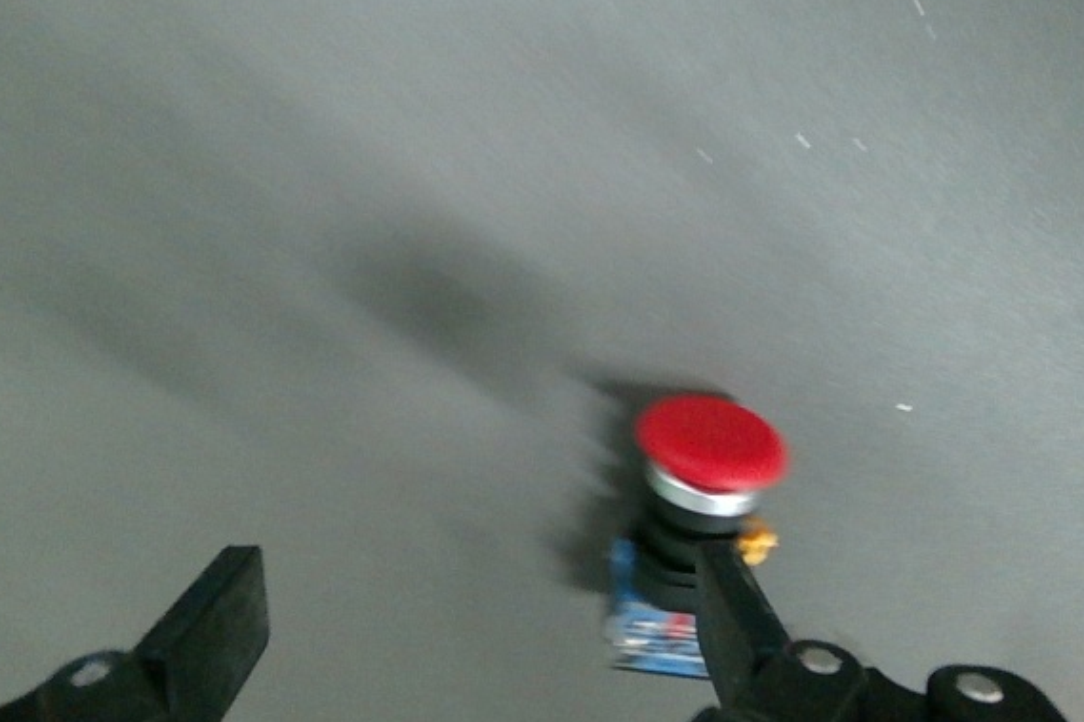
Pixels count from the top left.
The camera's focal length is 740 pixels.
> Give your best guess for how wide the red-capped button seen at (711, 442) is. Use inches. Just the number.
1.5
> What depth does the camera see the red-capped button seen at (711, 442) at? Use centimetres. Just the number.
19.0
